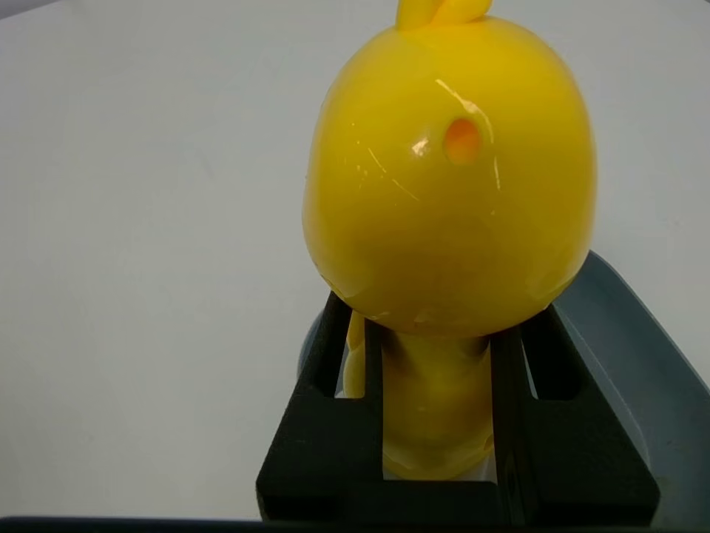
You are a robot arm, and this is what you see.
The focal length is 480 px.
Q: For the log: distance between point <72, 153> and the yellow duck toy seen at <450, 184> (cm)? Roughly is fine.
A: 32
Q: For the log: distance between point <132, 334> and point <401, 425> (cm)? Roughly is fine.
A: 17
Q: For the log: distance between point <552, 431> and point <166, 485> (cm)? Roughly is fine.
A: 17
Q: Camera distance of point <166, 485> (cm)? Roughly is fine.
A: 19
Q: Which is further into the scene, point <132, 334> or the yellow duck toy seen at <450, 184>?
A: point <132, 334>
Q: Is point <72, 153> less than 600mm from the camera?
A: yes
